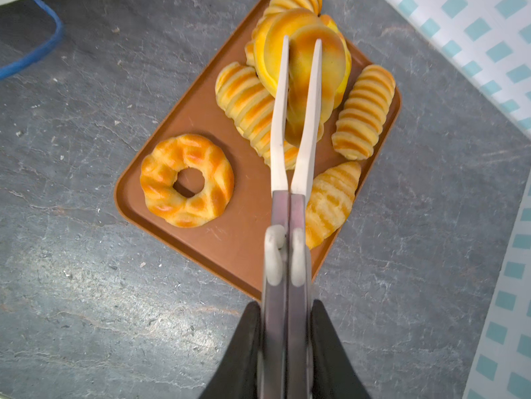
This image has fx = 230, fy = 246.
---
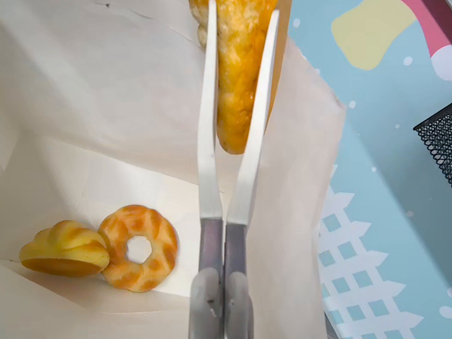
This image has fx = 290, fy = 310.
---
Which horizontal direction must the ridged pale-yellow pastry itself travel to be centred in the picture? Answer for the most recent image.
right
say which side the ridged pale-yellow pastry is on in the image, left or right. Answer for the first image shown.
right
